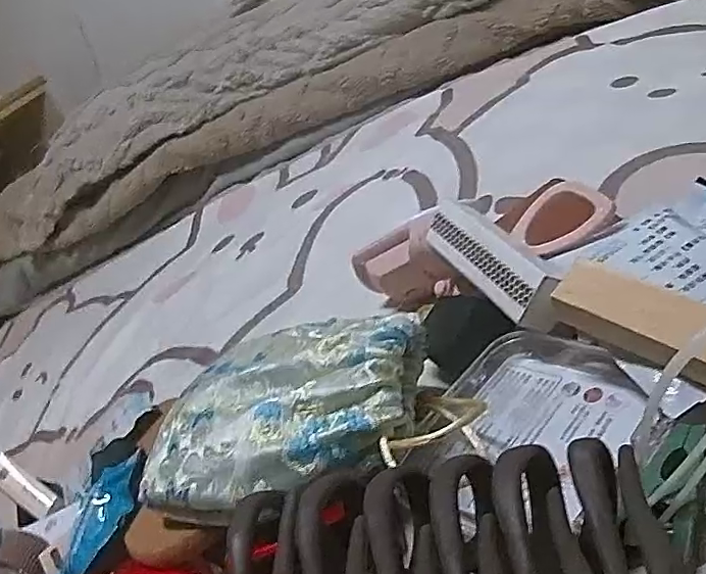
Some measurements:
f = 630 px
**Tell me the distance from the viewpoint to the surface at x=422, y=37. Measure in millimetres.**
614

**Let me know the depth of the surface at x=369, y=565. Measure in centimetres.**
12.0

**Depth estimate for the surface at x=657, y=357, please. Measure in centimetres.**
15.6

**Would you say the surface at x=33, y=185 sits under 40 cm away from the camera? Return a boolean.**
false

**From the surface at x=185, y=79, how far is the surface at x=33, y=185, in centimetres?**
27.6

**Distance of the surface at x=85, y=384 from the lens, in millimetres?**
479

